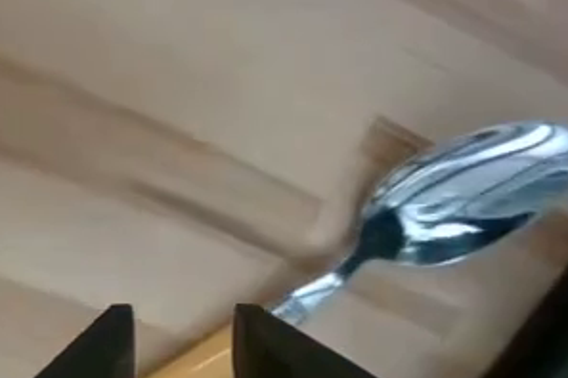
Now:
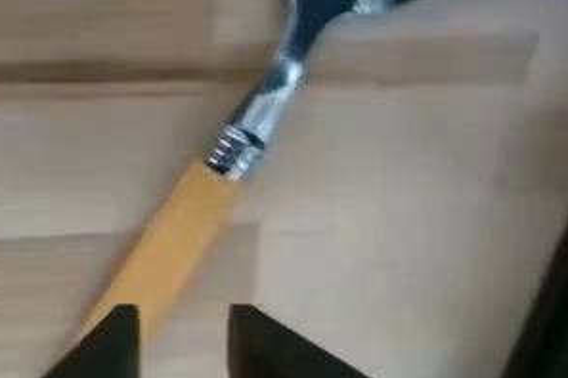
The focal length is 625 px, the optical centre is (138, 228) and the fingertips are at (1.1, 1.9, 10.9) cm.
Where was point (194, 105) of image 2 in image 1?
[268, 271]
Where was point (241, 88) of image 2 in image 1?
[304, 275]
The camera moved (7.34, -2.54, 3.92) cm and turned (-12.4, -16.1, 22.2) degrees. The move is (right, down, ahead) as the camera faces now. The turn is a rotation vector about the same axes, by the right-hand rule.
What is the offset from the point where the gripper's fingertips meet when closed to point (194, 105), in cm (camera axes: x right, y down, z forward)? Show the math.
Same point in image 1: (268, 271)
Lens distortion: small
Corrected for the turn = (268, 271) rotated by (12.4, 16.1, -22.2) degrees = (448, 38)
Parallax in x = 448 - 194 = 254 px
Pixels from centre = 448 - 138 = 310 px
Depth = (focal length * move right - pixels from centre * move ahead) / parallax = (625 * 7.34 - 310 * 3.92) / 254 = (4587.5 - 1215.2) / 254 = 3372.3 / 254 = 13.3 cm
Right of the camera = (x - centre x) * depth / focal length = (194 - 138) * 13.3 / 625 = 1.2 cm
Down from the camera = (y - centre y) * depth / focal length = (105 - 228) * 13.3 / 625 = -2.6 cm
From the fingertips = (right, down, depth) - fingertips = (1.2, -2.6, 13.3) - (1.1, 1.9, 10.9) = (0.1, -4.5, 2.4) cm
Would closing now pinch that exact spot? no
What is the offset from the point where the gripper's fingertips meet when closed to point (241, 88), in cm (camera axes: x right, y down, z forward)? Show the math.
Same point in image 1: (304, 275)
Lens distortion: small
Corrected for the turn = (304, 275) rotated by (12.4, 16.1, -22.2) degrees = (493, 25)
Parallax in x = 493 - 241 = 252 px
Pixels from centre = 493 - 138 = 355 px
Depth = (focal length * move right - pixels from centre * move ahead) / parallax = (625 * 7.34 - 355 * 3.92) / 252 = (4587.5 - 1391.6) / 252 = 3195.9 / 252 = 12.7 cm
Right of the camera = (x - centre x) * depth / focal length = (241 - 138) * 12.7 / 625 = 2.1 cm
Down from the camera = (y - centre y) * depth / focal length = (88 - 228) * 12.7 / 625 = -2.8 cm
From the fingertips = (right, down, depth) - fingertips = (2.1, -2.8, 12.7) - (1.1, 1.9, 10.9) = (1.0, -4.7, 1.8) cm
Would closing now pinch that exact spot? no
